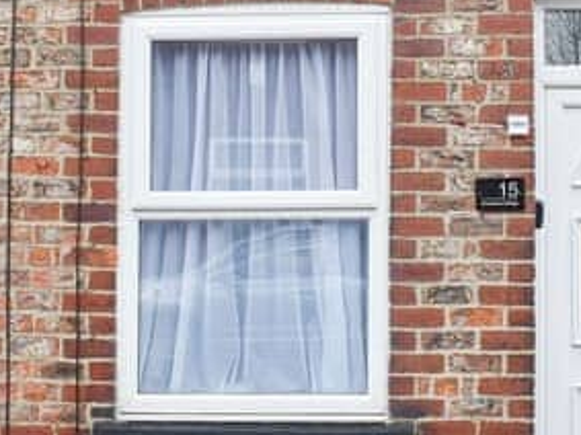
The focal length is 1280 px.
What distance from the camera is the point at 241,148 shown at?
5.68 m

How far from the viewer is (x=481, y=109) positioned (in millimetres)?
5423

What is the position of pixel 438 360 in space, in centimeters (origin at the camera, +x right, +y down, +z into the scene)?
(63, 60, 546)

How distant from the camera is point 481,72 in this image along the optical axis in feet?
17.8

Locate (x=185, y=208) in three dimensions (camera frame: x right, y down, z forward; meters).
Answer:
(-0.45, -0.04, 5.63)

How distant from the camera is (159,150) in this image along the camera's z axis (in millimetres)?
5714

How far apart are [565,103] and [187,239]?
176cm

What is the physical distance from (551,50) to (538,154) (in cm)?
47

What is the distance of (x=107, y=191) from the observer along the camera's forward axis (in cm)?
564

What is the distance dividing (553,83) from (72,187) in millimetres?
2134

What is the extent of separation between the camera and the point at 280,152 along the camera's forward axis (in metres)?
5.65

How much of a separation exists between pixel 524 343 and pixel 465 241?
50cm

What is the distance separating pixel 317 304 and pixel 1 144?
1.54 m

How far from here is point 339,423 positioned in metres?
5.50

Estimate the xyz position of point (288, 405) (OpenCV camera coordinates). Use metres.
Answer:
(-0.01, 0.80, 5.58)

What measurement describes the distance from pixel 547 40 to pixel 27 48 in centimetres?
227

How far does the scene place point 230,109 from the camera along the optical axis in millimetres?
5685

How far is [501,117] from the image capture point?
5.41 m
